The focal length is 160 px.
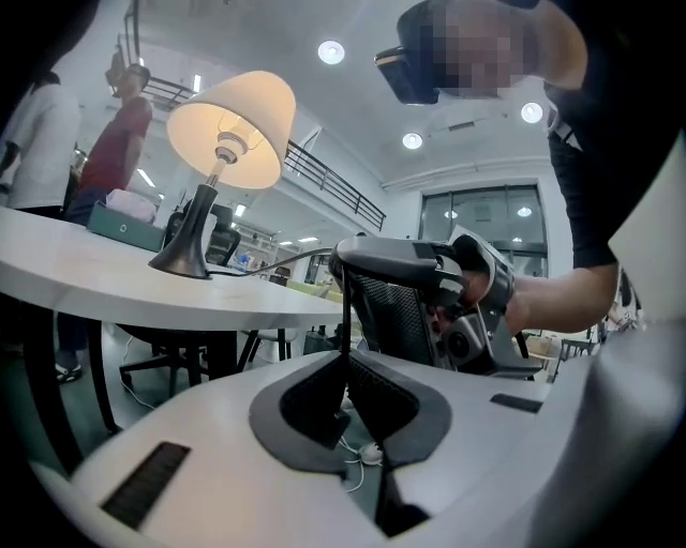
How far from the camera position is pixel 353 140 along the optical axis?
4.082 meters

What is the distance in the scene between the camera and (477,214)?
11.811 feet

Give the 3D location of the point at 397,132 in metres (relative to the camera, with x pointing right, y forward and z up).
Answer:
(1.505, 3.566, 3.990)

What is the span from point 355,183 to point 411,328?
5164 mm

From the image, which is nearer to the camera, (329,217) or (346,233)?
(329,217)

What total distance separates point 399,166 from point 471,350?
20.365 ft

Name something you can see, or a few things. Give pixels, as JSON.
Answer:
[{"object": "lamp", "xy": [230, 123]}, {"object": "thin cord", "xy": [287, 261]}]

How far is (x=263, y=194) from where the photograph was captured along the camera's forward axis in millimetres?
3166

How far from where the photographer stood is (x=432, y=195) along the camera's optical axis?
466.0 cm

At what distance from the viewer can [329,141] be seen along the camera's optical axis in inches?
149.91

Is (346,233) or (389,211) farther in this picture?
(389,211)

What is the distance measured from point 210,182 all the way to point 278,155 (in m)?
0.114

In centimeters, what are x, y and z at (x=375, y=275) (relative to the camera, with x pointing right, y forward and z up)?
(2.3, 11.6, -0.1)

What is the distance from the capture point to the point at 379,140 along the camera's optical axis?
3.976 metres

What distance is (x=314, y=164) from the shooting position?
362.5 centimetres

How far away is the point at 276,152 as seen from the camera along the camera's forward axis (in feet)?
0.612

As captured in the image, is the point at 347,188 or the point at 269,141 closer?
the point at 269,141

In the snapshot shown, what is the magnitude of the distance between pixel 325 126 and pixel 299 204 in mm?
2608
